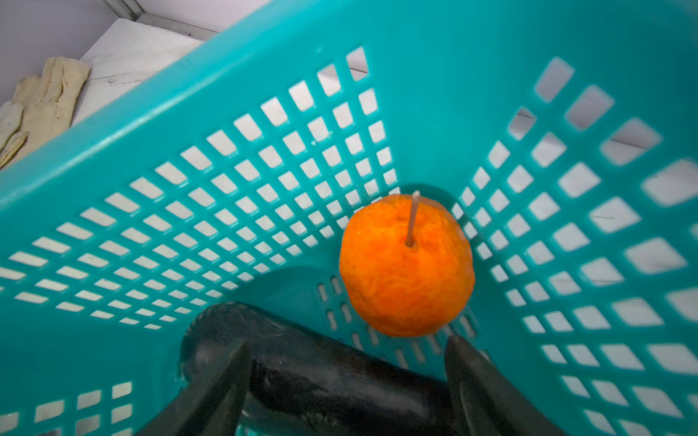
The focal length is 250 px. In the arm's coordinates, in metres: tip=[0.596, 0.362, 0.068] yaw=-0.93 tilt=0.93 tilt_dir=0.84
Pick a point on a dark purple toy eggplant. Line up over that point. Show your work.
Dark purple toy eggplant: at (302, 362)
Spot straight below the gripper: (347, 349)
Offset right in the picture ≈ -0.018 m
Offset up in the picture ≈ -0.004 m
Picture right, in the arm's axes = (cos(yaw), sin(yaw)) = (cos(-0.93), sin(-0.93)) = (0.598, -0.802)
Picture up, in the arm's axes = (-sin(yaw), cos(yaw)) = (0.802, 0.598)
Move = offset right * picture right + offset up * picture up = -0.018 * (0.598, -0.802) + (-0.004) * (0.802, 0.598) = (-0.014, 0.012) m
Target = tip + move = (0.596, 0.362) + (-0.014, 0.012) = (0.582, 0.374) m
Distance to move = sqrt((-0.014)^2 + 0.012^2) = 0.018 m
Lined up before moving (within 0.02 m)? 0.018 < 0.02, so yes
